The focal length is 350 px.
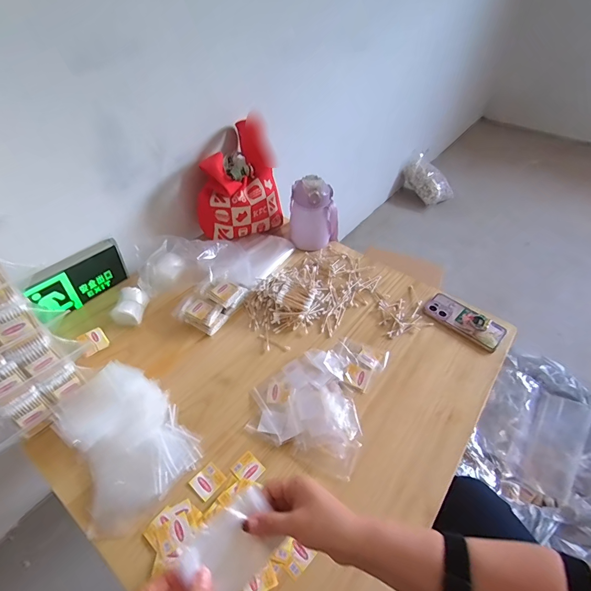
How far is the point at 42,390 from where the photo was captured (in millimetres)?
552

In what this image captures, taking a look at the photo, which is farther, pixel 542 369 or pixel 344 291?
pixel 542 369

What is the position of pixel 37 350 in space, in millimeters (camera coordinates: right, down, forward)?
(-381, 81, 522)

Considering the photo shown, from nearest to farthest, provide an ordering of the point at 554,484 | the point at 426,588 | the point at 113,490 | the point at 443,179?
the point at 426,588, the point at 113,490, the point at 554,484, the point at 443,179

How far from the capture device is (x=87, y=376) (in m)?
0.606

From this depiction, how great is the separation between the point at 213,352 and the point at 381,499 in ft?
1.262

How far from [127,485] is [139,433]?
0.243 ft

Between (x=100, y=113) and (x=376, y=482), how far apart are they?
2.798 ft

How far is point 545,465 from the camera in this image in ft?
3.159

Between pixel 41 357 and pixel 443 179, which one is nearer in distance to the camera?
pixel 41 357

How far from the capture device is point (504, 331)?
28.75 inches

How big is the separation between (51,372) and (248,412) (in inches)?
12.39

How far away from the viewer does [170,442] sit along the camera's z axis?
0.557 metres

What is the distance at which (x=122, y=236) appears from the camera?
2.655ft

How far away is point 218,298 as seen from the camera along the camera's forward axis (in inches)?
28.58

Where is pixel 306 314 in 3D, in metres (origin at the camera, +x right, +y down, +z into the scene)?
(0.022, 0.040, 0.730)

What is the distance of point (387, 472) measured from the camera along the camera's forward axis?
546 millimetres

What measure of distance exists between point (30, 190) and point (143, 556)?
669mm

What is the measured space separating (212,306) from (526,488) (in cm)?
93.8

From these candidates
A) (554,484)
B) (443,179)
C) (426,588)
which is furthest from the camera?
(443,179)

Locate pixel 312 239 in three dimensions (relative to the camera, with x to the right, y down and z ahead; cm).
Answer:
(4.2, -13.9, 88.1)

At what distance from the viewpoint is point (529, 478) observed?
0.952 m

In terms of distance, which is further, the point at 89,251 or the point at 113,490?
the point at 89,251
